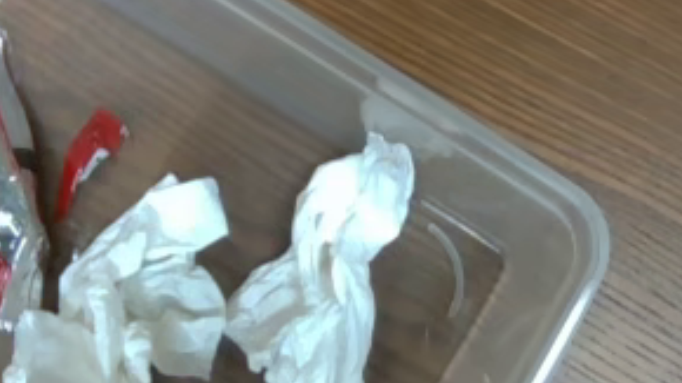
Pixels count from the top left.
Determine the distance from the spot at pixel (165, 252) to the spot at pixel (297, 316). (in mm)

around 59mm

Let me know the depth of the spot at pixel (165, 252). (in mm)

around 299mm

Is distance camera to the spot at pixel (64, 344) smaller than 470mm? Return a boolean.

true

